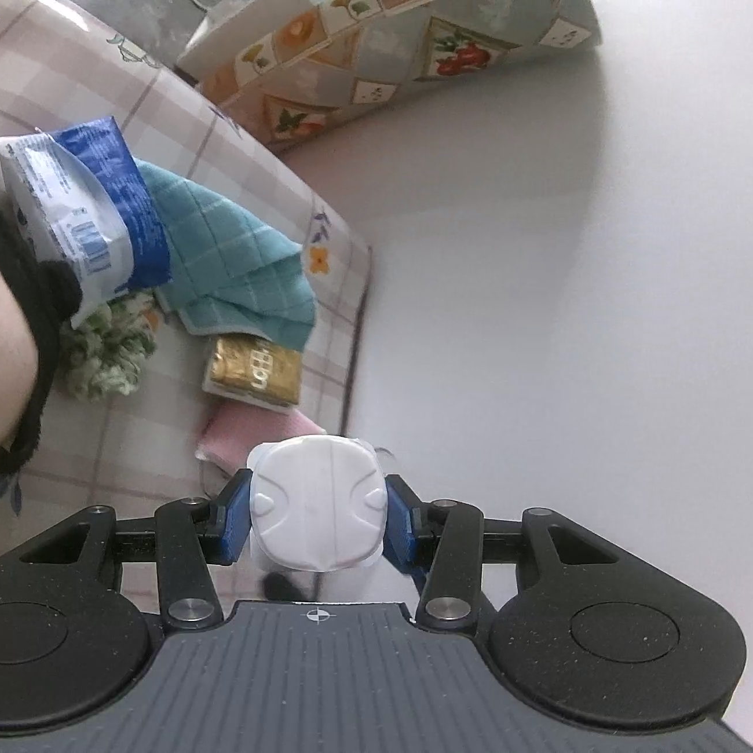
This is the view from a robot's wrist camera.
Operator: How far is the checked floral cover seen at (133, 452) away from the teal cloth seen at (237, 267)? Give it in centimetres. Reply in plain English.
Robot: The checked floral cover seen at (133, 452) and the teal cloth seen at (237, 267) are 15.1 centimetres apart.
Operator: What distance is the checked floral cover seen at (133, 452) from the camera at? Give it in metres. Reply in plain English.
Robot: The checked floral cover seen at (133, 452) appears at a camera distance of 0.284 metres.
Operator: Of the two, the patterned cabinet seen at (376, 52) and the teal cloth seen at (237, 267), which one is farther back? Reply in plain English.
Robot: Ranking the patterned cabinet seen at (376, 52) and the teal cloth seen at (237, 267) by depth, the farther comes out as the patterned cabinet.
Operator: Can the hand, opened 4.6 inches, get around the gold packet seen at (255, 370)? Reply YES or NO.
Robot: YES.
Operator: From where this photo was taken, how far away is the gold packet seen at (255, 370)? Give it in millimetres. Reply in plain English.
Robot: From the viewpoint of this photo, the gold packet seen at (255, 370) is 317 millimetres away.
